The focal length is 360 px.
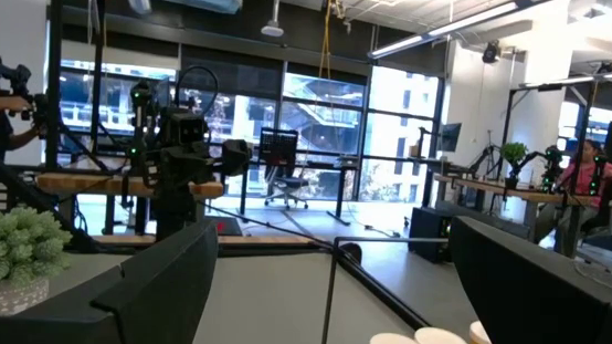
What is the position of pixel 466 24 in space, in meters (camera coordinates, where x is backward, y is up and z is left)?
(-3.694, 1.508, -1.650)

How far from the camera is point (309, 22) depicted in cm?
433.9

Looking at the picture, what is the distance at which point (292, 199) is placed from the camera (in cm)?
403.5

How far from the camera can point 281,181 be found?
397.7 centimetres

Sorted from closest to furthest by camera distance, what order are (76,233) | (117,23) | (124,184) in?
(76,233) < (124,184) < (117,23)

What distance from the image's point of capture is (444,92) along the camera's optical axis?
4.533m

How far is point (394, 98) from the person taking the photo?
4546mm

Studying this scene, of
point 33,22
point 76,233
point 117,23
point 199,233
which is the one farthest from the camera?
point 117,23

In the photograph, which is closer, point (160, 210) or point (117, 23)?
point (160, 210)

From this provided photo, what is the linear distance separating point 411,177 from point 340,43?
1883mm

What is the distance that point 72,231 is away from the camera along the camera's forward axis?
69.5 centimetres

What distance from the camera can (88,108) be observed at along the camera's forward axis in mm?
3418

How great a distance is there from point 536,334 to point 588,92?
493.5cm

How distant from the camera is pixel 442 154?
369.9 cm

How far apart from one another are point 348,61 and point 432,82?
3.718 ft

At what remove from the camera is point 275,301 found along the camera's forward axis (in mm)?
596

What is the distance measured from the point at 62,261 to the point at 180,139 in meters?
0.237

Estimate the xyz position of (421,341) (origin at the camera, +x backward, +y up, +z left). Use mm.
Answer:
(-311, -148, -101)

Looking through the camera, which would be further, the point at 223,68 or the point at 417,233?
the point at 223,68

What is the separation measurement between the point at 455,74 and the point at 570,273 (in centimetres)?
478.7

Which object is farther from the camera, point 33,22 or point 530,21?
point 530,21

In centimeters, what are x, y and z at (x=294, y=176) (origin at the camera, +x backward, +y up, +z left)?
(-411.1, -5.1, 13.1)

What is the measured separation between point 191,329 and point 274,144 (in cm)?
386.7
